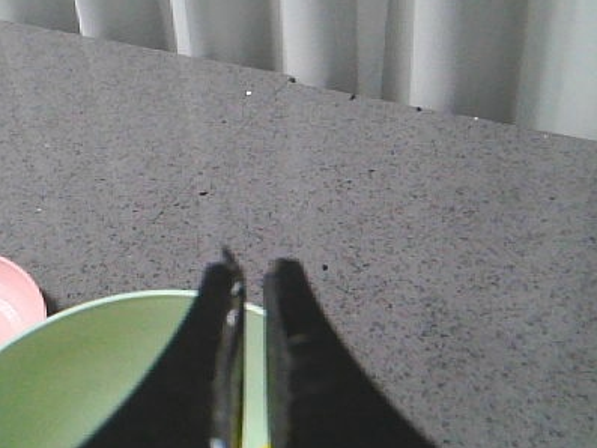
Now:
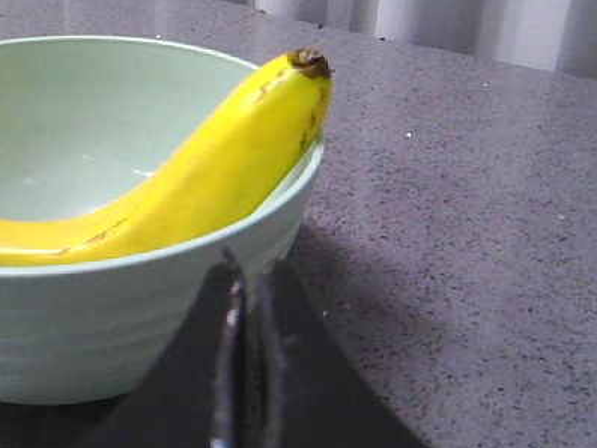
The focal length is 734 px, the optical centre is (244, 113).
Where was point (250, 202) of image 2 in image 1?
out of view
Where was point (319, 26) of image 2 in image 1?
[352, 96]
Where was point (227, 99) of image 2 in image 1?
hidden
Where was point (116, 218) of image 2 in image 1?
out of view
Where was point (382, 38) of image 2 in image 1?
[418, 107]
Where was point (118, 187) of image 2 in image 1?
hidden
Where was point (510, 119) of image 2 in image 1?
[561, 229]
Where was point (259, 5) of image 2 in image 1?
[287, 71]
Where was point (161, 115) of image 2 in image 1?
hidden
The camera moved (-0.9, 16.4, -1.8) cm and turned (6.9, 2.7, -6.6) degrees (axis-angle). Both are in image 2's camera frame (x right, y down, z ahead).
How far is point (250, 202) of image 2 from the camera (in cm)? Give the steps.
Match in image 1: out of view, so can't triangulate
Estimated depth ≈ 27.7 cm
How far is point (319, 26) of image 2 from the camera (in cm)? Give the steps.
Match in image 1: (352, 96)
Lens distortion: small
Without the rotation = (352, 96) rotated by (-6.9, -2.7, 6.6) degrees = (314, 195)
Shift in y = 195 - 26 = 169 px
Pixels from centre = 195 - 113 = 82 px
Depth = (focal length * move down - pixels from centre * move ahead) / shift = (734 * 16.4 - 82 * (-1.8)) / 169 = (12037.6 - (-147.6)) / 169 = 12185.2 / 169 = 72.1 cm
